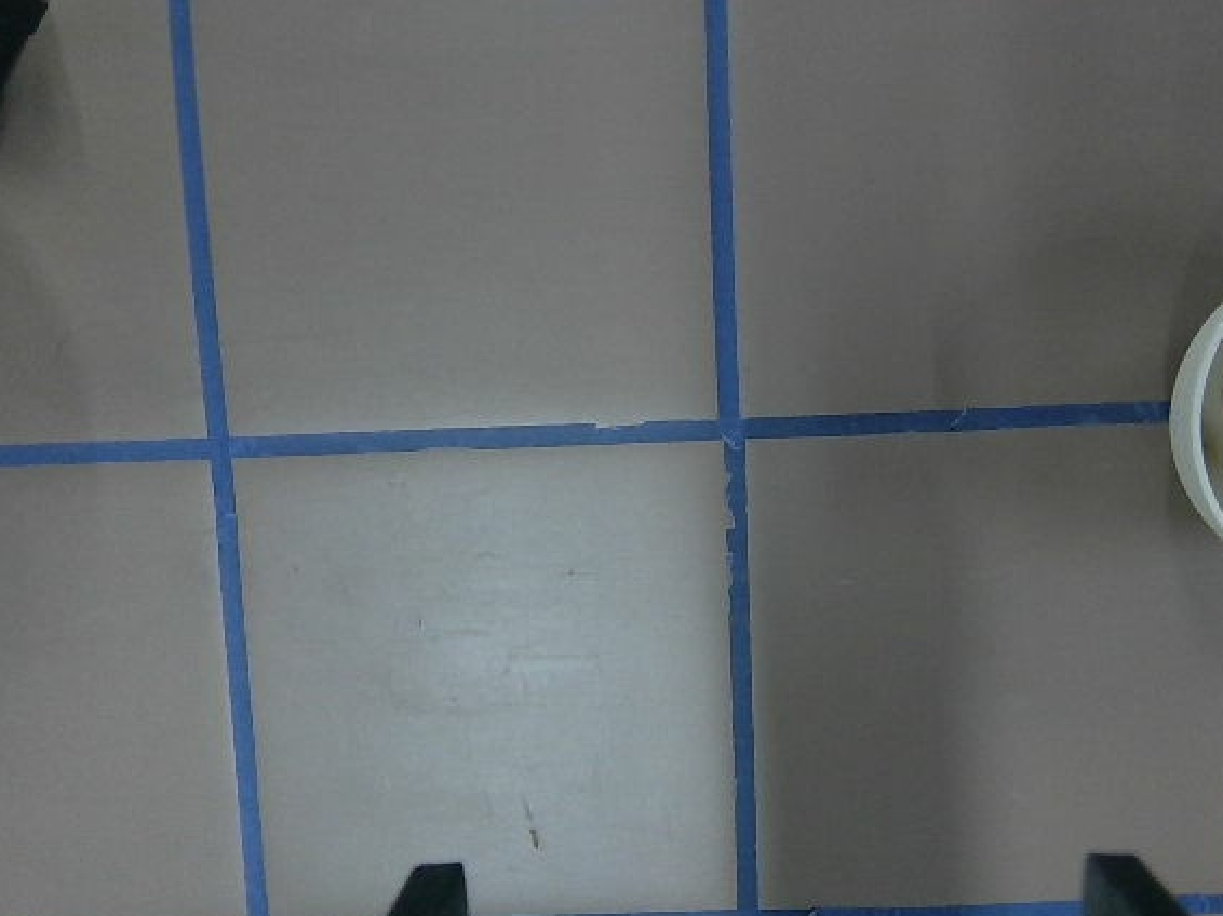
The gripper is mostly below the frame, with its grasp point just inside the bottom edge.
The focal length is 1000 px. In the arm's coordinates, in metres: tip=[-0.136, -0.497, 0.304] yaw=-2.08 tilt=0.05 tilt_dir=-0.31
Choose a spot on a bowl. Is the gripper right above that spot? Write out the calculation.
Bowl: pixel (1200, 465)
Spot straight below the gripper: (729, 597)
Error right in the picture: about 0.184 m
Error up in the picture: about 0.060 m
Picture right, in the arm's axes = (cos(yaw), sin(yaw)) = (cos(-2.08), sin(-2.08)) = (-0.487, -0.873)
Picture up, in the arm's axes = (-sin(yaw), cos(yaw)) = (0.873, -0.487)
Move = error right * picture right + error up * picture up = 0.184 * (-0.487, -0.873) + 0.060 * (0.873, -0.487) = (-0.037, -0.190) m
Goal = tip + move = (-0.136, -0.497) + (-0.037, -0.190) = (-0.173, -0.687) m
Length of the move = sqrt((-0.037)^2 + (-0.190)^2) = 0.194 m
Lined up (within 0.02 m)? 0.194 >= 0.02, so no
